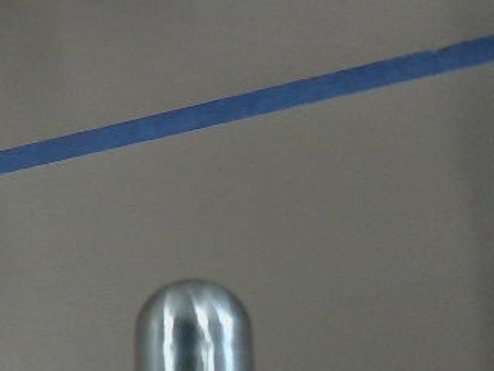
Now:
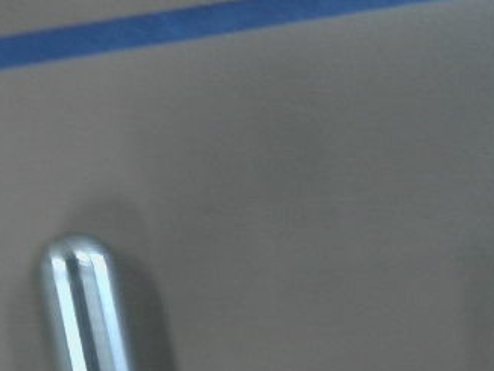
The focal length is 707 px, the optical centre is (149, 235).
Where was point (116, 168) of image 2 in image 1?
[111, 235]
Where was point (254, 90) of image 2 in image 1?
[210, 174]
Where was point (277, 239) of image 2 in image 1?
[229, 286]
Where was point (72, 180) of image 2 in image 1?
[80, 244]
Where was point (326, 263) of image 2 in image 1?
[267, 305]
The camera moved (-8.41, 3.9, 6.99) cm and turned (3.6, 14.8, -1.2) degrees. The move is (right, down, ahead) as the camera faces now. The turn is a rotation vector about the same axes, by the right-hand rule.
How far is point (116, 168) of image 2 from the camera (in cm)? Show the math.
In image 1: (111, 235)
Lens distortion: small
Corrected for the turn = (111, 235) rotated by (-3.6, -14.8, 1.2) degrees = (-80, 278)
Parallax in x = -80 − 116 = -196 px
Pixels from centre = -80 − 149 = -229 px
Depth = (focal length × move right − pixels from centre × move ahead) / parallax = (707 × (-8.41) − (-229) × 6.99) / (-196) = (-5945.87 − (-1600.71)) / (-196) = -4345.16 / (-196) = 22.2 cm
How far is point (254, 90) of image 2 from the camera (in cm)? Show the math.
In image 1: (210, 174)
Lens distortion: small
Corrected for the turn = (210, 174) rotated by (-3.6, -14.8, 1.2) degrees = (27, 218)
Parallax in x = 27 − 254 = -227 px
Pixels from centre = 27 − 149 = -122 px
Depth = (focal length × move right − pixels from centre × move ahead) / parallax = (707 × (-8.41) − (-122) × 6.99) / (-227) = (-5945.87 − (-852.78)) / (-227) = -5093.09 / (-227) = 22.4 cm
